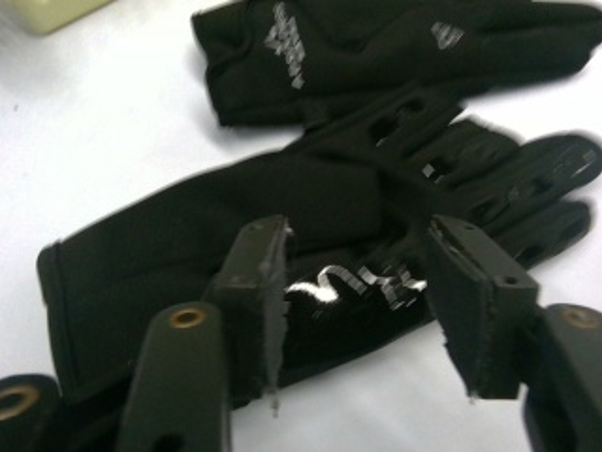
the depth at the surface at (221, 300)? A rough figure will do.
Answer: 0.07 meters.
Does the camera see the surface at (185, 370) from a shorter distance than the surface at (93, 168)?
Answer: Yes.
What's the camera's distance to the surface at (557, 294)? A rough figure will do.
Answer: 0.15 meters.
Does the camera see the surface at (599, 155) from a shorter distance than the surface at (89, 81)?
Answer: Yes.
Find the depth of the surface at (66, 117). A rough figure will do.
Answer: 0.22 meters.
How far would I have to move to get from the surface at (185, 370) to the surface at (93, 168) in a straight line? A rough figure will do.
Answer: 0.17 meters.
